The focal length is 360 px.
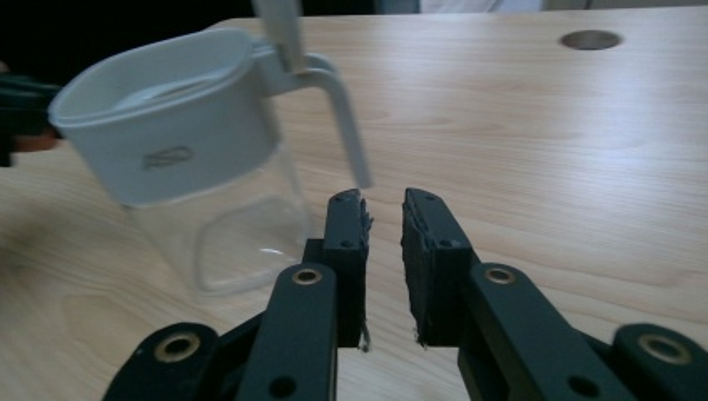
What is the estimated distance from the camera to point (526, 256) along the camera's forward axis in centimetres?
17.2

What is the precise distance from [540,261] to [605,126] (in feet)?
0.418

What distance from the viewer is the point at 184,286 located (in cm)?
19.3

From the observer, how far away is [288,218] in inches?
8.07

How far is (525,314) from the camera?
6.0 cm

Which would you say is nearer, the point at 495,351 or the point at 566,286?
the point at 495,351

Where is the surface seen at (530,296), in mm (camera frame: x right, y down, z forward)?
(32, 17, 65)

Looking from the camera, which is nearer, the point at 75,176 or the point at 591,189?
the point at 591,189

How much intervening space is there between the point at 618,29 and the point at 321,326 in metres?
0.422

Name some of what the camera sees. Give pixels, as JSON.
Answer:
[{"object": "jar", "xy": [184, 141]}]

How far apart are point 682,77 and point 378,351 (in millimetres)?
295

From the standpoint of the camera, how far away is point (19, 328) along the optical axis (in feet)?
0.623

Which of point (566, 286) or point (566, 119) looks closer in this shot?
point (566, 286)

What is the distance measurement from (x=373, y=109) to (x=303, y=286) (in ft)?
0.832

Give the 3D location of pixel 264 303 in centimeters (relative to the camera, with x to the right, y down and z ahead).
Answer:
(-4.3, 5.0, 17.7)

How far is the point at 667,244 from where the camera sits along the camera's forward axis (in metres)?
0.164

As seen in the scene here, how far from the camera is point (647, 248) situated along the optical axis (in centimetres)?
16.4

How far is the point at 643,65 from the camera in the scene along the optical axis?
283 millimetres
